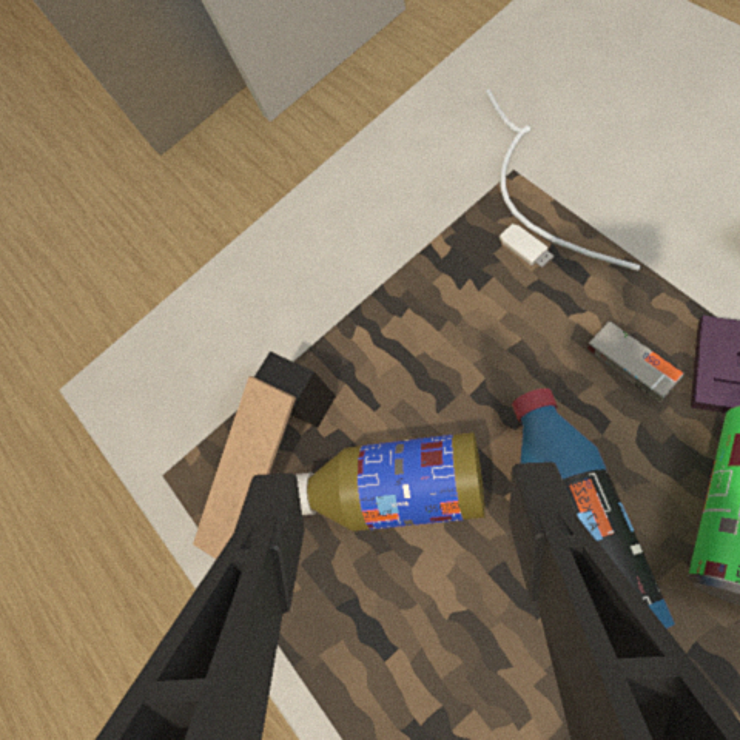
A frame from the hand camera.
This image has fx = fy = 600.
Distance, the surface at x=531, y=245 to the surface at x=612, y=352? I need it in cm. 11.9
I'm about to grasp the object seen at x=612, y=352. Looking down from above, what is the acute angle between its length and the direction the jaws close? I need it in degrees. 47
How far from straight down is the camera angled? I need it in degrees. 26
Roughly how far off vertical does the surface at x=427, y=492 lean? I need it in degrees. 62
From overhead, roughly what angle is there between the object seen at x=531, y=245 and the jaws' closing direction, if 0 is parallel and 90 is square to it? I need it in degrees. 50
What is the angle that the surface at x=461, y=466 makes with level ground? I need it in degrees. 1
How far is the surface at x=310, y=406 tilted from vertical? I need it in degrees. 0
